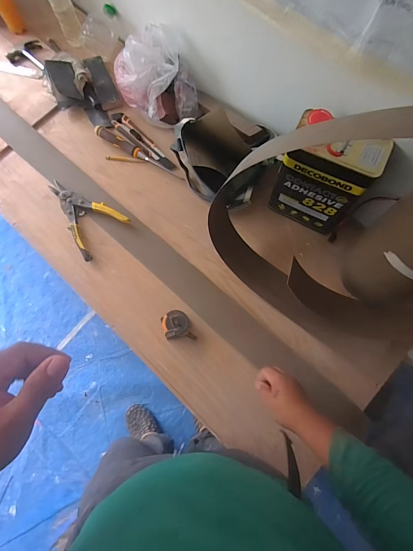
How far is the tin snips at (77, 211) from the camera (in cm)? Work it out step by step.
Opposite edges: (48, 186), (130, 222)
Actual size parallel to the image plane ≈ 22.6 cm
Apparent size = √((130 − 48)² + (222 − 186)²) = 90 px
Focal length ≈ 300 px
Depth = focal length × actual size / apparent size = 300 × 22.6 / 90 = 75.3 cm
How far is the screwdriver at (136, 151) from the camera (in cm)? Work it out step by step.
Opposite edges: (99, 125), (180, 180)
Actual size parallel to the image plane ≈ 26.2 cm
Apparent size = √((180 − 99)² + (180 − 125)²) = 98 px
Depth = focal length × actual size / apparent size = 300 × 26.2 / 98 = 80.2 cm
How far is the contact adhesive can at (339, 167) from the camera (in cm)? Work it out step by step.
Opposite edges: (328, 112), (280, 214)
Actual size parallel to the image plane ≈ 23.7 cm
Apparent size = √((328 − 280)² + (214 − 112)²) = 113 px
Depth = focal length × actual size / apparent size = 300 × 23.7 / 113 = 62.9 cm
